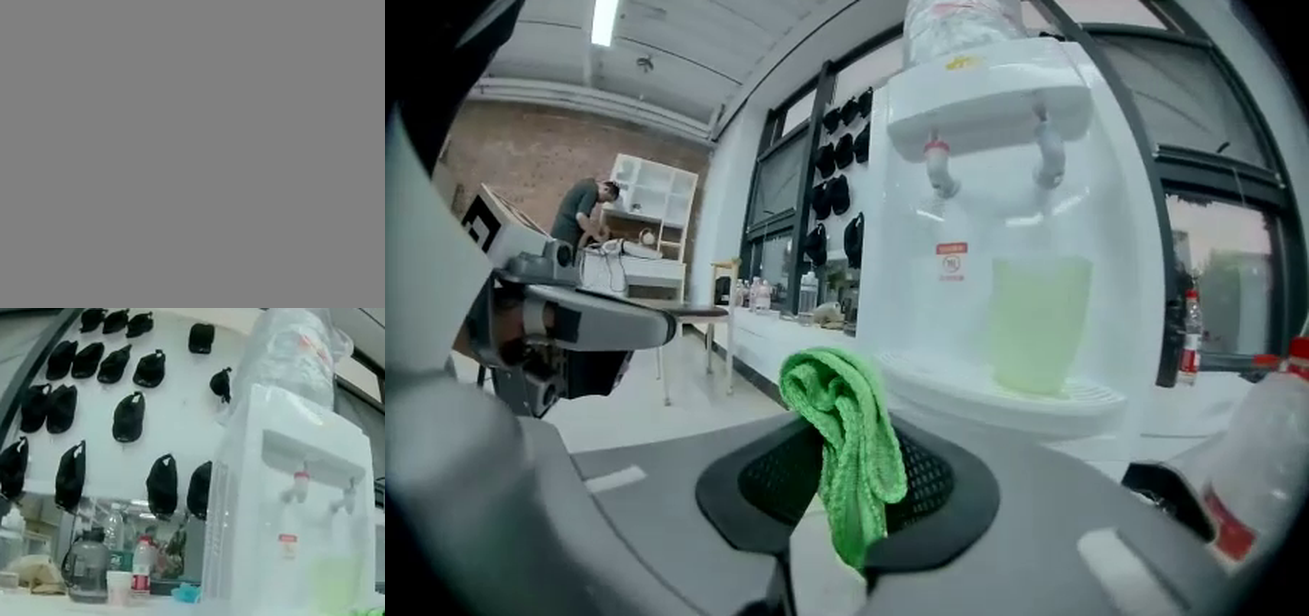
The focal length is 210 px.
Find the distance between the spot at [170, 359] and the camera. -> About 51.2 inches from the camera.
Need depth of the dispenser at [293, 516] from the camera. -> 12.6 inches from the camera.
Please compute the straight-line distance between the spot at [173, 578] and the dispenser at [293, 516]. -> It's about 28.2 inches.
is the spot at [333, 374] nearer to camera compared to the spot at [382, 589]
(yes/no) -> Yes.
Next, the distance between the spot at [382, 589] and the spot at [110, 382]. -> Approximately 77.9 inches.
What's the z-distance of the spot at [173, 578] from the camera? -> About 33.7 inches.
